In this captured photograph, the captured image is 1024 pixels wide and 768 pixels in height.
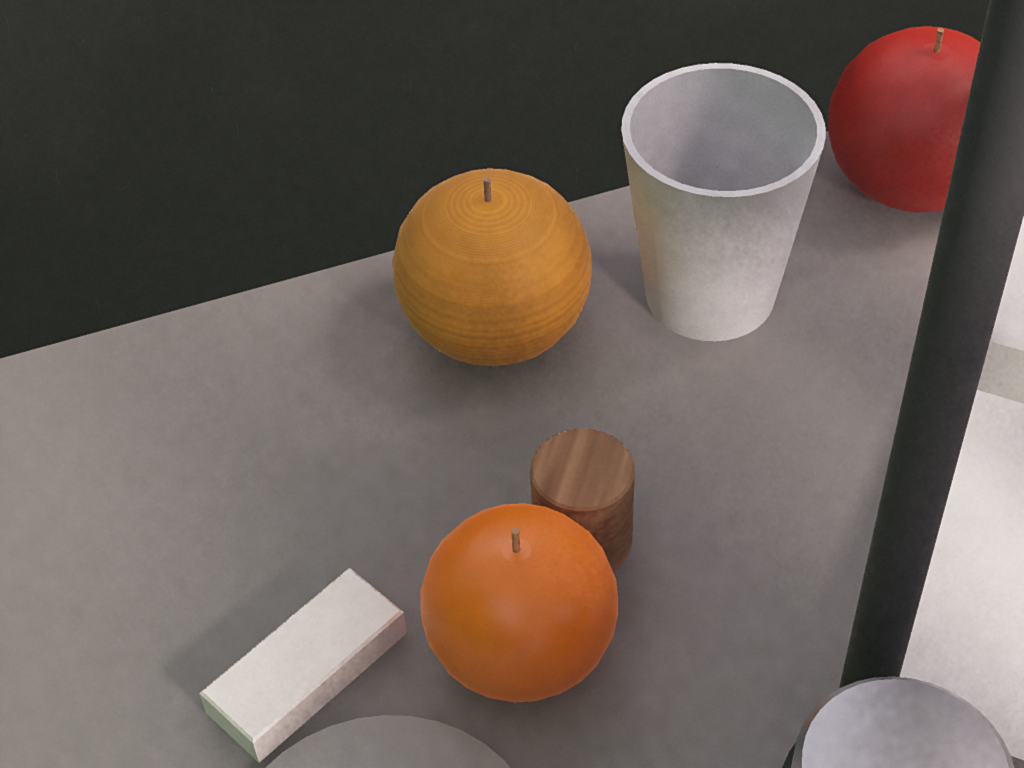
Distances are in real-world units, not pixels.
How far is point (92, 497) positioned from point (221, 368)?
0.243 ft

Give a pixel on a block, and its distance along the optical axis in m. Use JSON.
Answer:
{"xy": [303, 664], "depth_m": 0.550}

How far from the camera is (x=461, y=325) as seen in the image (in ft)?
2.002

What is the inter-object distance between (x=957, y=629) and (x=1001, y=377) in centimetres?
16.7

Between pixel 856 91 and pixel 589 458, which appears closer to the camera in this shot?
pixel 589 458

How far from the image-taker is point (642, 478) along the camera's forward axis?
2.013 feet

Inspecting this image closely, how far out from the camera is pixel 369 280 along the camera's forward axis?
68.5 cm

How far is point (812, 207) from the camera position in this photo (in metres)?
0.703

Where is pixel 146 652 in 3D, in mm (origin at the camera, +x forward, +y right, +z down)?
(572, -125, 92)

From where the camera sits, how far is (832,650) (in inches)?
22.19

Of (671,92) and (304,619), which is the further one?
(671,92)

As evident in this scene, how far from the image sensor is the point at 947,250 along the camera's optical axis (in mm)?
373

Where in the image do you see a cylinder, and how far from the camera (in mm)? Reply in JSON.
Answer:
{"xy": [588, 486], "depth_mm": 559}

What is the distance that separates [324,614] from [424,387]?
0.117 metres

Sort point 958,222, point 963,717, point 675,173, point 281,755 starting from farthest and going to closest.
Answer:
1. point 675,173
2. point 281,755
3. point 963,717
4. point 958,222

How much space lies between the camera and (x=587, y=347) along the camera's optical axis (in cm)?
65.7

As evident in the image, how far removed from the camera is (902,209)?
68.1 centimetres

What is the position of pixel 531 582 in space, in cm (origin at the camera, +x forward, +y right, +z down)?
(51.7, 0.6, 6.1)

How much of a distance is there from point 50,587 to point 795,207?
11.72 inches
